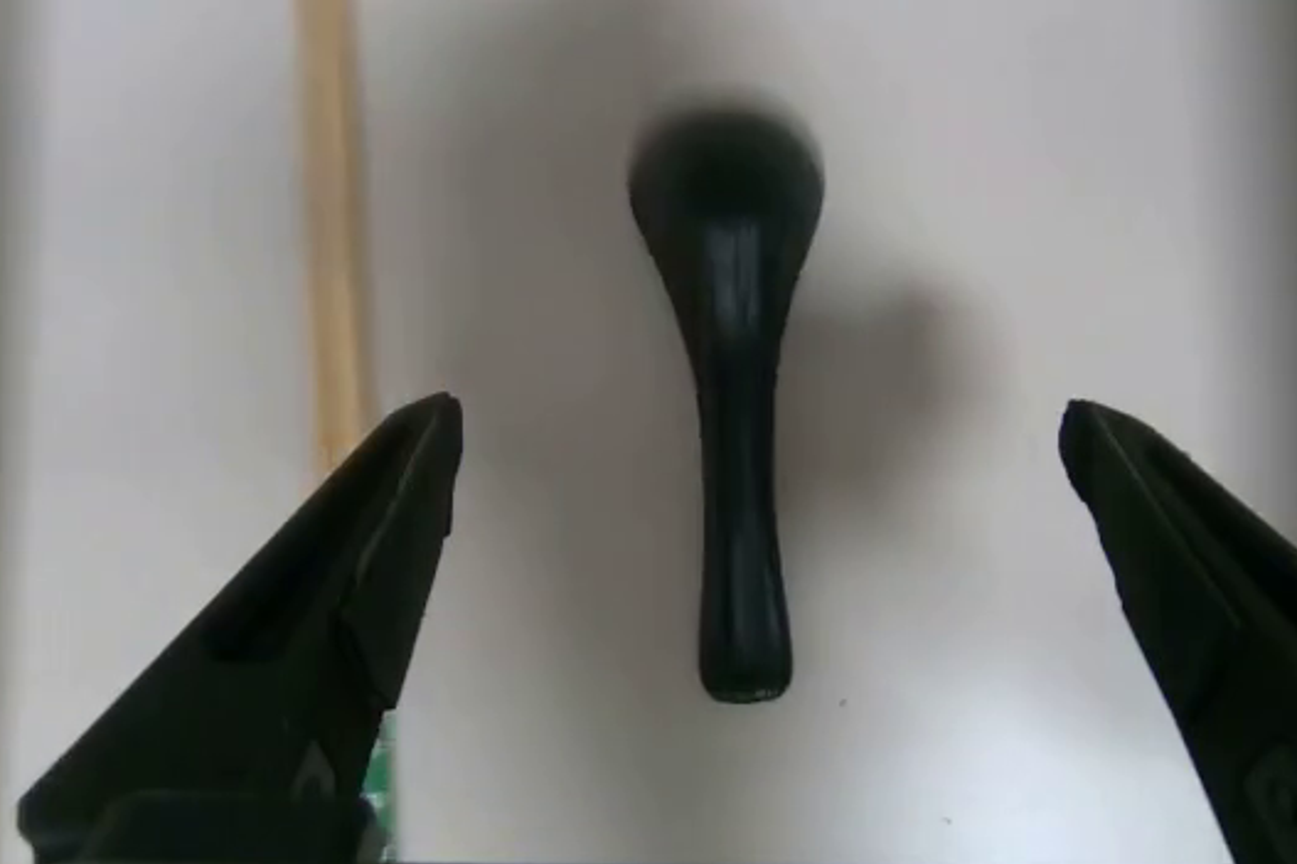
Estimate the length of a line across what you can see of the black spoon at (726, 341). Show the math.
Real size ≈ 14.2 cm
Endpoints: (726, 109), (726, 702)
Apparent size = 702 - 109 = 593 px
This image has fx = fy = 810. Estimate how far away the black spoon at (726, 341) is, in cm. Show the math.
Depth = focal length × real size / apparent size = 810 × 14.2 / 593 = 19.4 cm
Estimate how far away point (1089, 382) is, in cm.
20.1
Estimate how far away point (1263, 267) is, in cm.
20.0
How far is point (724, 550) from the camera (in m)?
0.192
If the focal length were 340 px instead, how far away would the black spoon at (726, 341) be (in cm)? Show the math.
Depth = focal length × real size / apparent size = 340 × 14.2 / 593 = 8.1 cm
